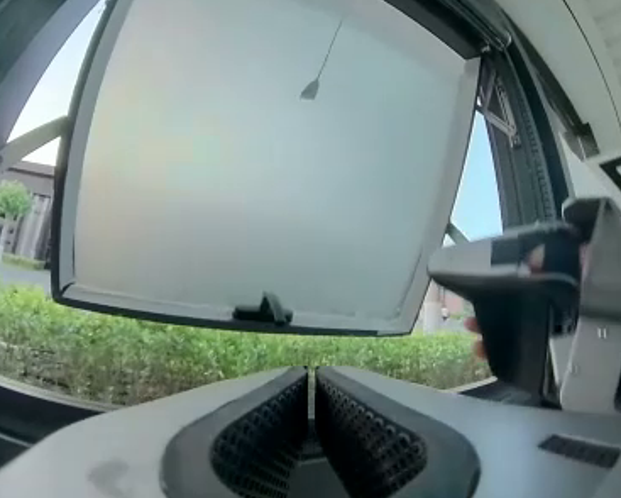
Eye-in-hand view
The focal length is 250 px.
(1) How far off is the surface at (129, 378) from the surface at (212, 231)? Use cm.
Solution: 94.4 cm
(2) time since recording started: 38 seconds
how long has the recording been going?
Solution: 38 seconds
(3) Give me the direct distance from the spot at pixel (269, 151) to the surface at (227, 141). Use cm.
Solution: 7.8 cm
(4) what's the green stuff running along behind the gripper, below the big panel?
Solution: it's a leafy green hedge.
(5) How much is the distance from the surface at (525, 224) to the surface at (146, 33)? Use cm.
Solution: 78.3 cm
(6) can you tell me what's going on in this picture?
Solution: a gripper points toward a window that's swung open with a pale, cloudy pane, with a green hedge outside and another dark gripper-like device on the right.
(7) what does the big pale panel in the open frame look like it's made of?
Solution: it looks like frosted or cloudy glass.
